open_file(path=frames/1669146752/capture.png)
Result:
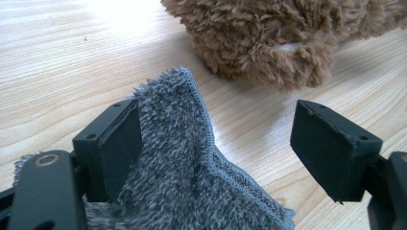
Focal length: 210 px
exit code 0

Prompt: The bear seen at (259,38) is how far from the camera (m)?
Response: 0.136 m

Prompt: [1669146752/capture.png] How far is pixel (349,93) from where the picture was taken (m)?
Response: 0.214 m

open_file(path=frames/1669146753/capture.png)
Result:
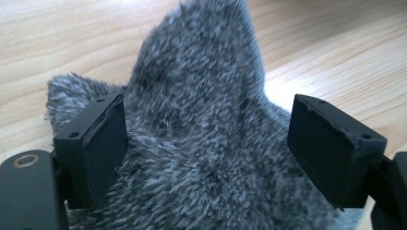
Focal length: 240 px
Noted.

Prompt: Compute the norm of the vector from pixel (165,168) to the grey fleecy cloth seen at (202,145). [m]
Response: 0.018 m

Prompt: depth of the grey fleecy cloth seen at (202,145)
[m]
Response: 0.099 m

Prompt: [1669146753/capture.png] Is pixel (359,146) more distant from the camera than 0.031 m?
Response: yes

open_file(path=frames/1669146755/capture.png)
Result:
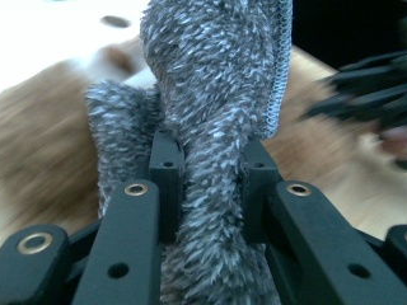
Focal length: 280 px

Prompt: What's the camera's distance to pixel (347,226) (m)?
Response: 0.064 m

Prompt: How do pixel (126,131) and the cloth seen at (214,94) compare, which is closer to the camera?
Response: the cloth seen at (214,94)

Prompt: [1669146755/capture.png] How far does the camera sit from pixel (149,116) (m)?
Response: 0.128 m

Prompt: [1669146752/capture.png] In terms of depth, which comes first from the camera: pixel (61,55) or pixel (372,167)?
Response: pixel (372,167)

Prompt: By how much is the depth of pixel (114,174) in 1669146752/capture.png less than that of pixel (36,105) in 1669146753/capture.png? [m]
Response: 0.058 m

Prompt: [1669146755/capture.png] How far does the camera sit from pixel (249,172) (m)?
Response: 0.083 m

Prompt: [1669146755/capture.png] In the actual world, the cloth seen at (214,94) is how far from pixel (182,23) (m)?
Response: 0.028 m

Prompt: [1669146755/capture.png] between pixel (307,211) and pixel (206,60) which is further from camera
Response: pixel (206,60)

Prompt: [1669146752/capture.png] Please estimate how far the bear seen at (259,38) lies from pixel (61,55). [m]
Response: 0.172 m

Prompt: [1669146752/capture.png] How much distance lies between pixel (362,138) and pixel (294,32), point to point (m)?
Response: 0.086 m

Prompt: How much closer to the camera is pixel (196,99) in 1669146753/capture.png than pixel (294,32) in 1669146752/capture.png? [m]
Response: 0.026 m

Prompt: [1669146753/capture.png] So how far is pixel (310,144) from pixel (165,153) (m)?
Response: 0.055 m

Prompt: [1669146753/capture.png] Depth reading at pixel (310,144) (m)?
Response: 0.088 m

